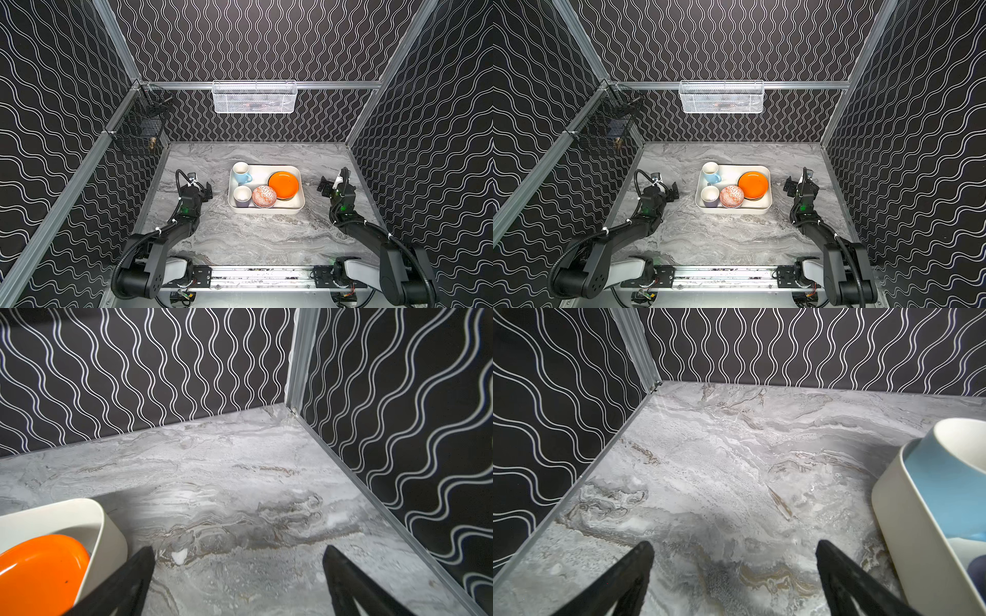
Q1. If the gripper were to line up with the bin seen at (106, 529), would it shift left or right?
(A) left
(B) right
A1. A

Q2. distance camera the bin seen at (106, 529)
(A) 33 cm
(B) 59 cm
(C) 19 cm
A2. C

